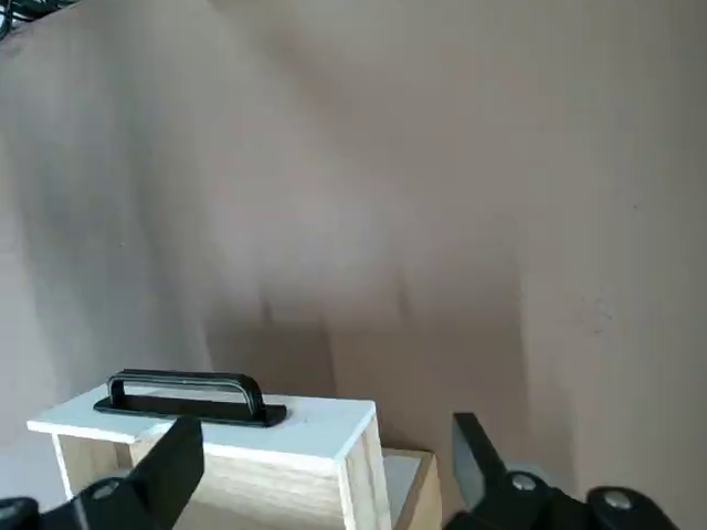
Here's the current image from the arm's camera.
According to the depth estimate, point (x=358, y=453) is 31 cm from the camera.
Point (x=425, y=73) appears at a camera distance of 38 cm.
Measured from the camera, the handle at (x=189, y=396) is 38 cm away.
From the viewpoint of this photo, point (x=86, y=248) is 60 cm away.
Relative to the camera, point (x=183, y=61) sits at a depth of 47 cm.
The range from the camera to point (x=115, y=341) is 62 cm.
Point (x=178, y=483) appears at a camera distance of 12 cm.
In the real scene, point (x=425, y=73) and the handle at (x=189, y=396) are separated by 35 cm, point to point.
